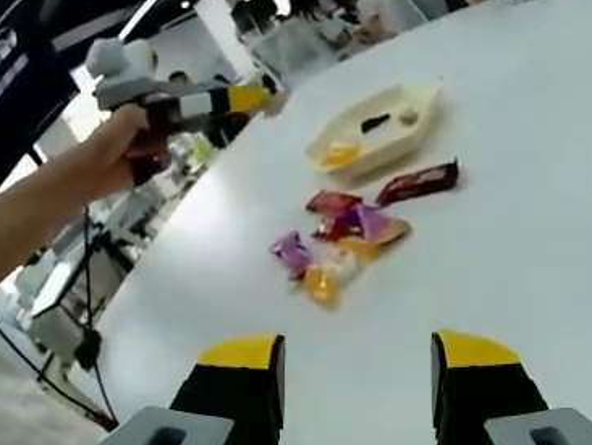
Checking the point at 385,298 against the point at 81,254, the one with less depth is the point at 385,298.
The estimated depth of the point at 353,220 from the camera is 34.0 cm.
The depth of the point at 346,321 is 26.8 cm.
The z-distance from the camera to the point at 99,141 is 28.5 cm.
The point at 274,50 appears at a camera distance of 193.3 cm.
